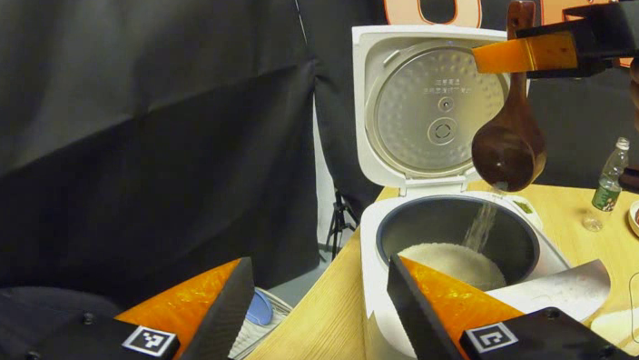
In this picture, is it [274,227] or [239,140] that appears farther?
[274,227]

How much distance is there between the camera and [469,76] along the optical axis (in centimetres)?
31.4

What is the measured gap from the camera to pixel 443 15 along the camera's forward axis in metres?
0.65

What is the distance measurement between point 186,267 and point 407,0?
1.06m

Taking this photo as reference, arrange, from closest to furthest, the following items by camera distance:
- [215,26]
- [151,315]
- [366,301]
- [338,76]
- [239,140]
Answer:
[151,315]
[366,301]
[215,26]
[239,140]
[338,76]

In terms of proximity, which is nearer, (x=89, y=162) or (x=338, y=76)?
(x=89, y=162)

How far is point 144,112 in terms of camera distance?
465 mm

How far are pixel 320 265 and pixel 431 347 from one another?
150.6 cm

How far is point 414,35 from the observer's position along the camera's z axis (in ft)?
0.92

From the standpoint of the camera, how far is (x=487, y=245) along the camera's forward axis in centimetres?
39.6

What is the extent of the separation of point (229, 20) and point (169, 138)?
368 mm

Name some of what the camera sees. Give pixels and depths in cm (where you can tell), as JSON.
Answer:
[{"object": "wooden spoon", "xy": [508, 145]}, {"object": "open rice cooker", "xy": [452, 236], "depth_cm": 44.8}, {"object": "bottle", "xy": [610, 175]}]

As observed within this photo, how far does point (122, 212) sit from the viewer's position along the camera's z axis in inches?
18.96

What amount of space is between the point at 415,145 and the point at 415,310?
0.32 meters

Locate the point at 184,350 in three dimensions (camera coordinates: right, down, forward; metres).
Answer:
(-0.041, 0.063, 0.069)

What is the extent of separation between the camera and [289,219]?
1089mm

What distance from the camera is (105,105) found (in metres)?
0.39

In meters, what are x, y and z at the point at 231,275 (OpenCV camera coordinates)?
(-0.041, 0.053, 0.128)
